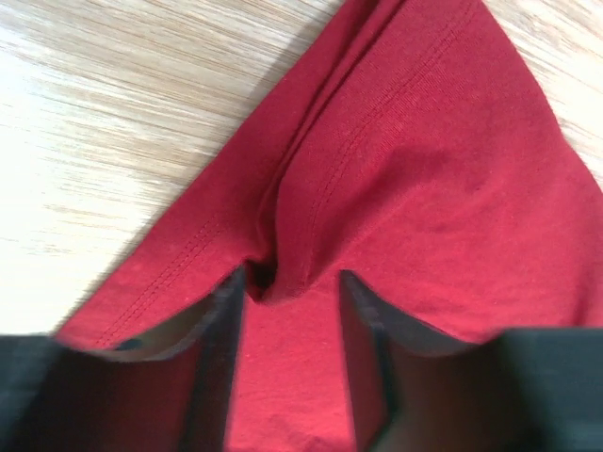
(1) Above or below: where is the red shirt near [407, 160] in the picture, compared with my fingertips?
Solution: above
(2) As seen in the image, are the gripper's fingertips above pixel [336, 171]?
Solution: no
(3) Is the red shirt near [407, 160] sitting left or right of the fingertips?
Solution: right
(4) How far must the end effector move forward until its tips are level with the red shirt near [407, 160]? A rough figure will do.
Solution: 4cm
